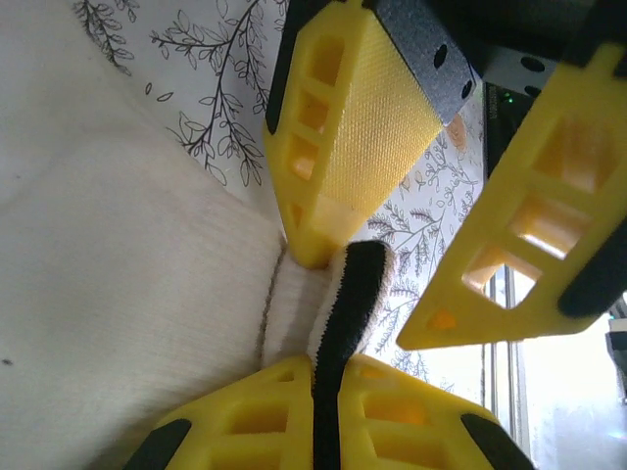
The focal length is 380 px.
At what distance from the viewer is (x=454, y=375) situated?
0.189 metres

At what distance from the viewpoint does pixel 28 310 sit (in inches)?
2.70

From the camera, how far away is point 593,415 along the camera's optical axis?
1.369ft

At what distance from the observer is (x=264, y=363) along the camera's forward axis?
0.094m

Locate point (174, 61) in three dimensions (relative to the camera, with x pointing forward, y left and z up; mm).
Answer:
(104, 39, 48)

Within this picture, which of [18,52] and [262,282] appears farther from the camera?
[262,282]

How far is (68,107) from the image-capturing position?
0.265ft

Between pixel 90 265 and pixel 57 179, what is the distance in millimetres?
19

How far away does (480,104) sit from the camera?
0.338m

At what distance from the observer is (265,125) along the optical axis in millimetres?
103

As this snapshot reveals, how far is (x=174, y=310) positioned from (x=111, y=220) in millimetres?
24

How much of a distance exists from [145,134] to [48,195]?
2.7 centimetres

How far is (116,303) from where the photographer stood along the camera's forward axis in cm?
7.9

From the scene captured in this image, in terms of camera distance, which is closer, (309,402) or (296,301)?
(309,402)

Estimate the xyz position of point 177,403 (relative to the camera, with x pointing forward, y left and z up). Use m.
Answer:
(0.082, 0.030, -0.036)

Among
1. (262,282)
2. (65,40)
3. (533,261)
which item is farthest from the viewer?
(262,282)

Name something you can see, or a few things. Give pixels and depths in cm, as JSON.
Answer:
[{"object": "white sock", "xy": [128, 295], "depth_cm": 8.1}, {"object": "dark-striped cuff", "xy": [353, 284], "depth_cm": 9.2}]
